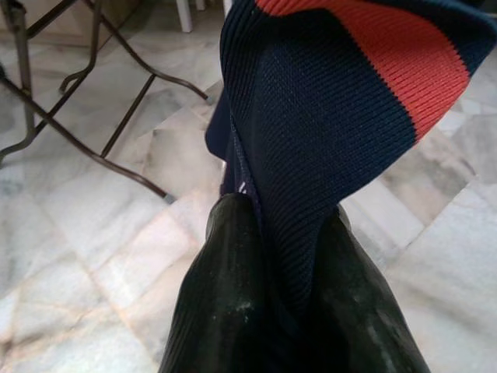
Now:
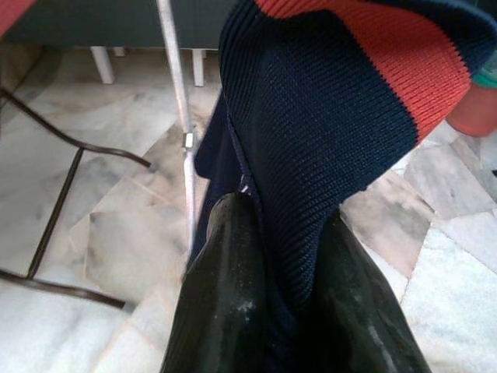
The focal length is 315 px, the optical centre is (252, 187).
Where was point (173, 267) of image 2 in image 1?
[209, 178]
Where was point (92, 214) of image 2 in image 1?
[155, 130]
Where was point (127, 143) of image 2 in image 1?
[193, 80]
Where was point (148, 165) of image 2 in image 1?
[206, 98]
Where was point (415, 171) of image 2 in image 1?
[466, 135]
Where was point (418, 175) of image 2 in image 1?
[469, 139]
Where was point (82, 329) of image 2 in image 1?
[133, 208]
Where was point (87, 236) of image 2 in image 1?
[148, 144]
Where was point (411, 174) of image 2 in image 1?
[461, 137]
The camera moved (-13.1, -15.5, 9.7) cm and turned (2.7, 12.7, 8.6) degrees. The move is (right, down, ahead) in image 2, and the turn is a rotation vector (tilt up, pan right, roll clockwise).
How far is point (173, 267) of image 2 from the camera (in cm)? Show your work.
Same point in image 1: (209, 178)
Lens distortion: small
With the camera's turn undone = (209, 178) rotated by (-2.7, -12.7, -8.6) degrees = (135, 205)
Shift in y = 205 - 267 = -62 px
Pixels from centre = 205 - 187 = 18 px
Depth = (focal length × move down - pixels from centre × move ahead) / shift = (315 × (-15.5) - 18 × 9.7) / (-62) = (-4882.5 - 174.6) / (-62) = -5057.1 / (-62) = 81.6 cm
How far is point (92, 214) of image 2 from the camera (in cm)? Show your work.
Same point in image 1: (155, 130)
Lens distortion: small
With the camera's turn undone = (155, 130) rotated by (-2.7, -12.7, -8.6) degrees = (65, 162)
Shift in y = 162 - 214 = -52 px
Pixels from centre = 162 - 187 = -25 px
Depth = (focal length × move down - pixels from centre × move ahead) / shift = (315 × (-15.5) - (-25) × 9.7) / (-52) = (-4882.5 - (-242.5)) / (-52) = -4640 / (-52) = 89.2 cm
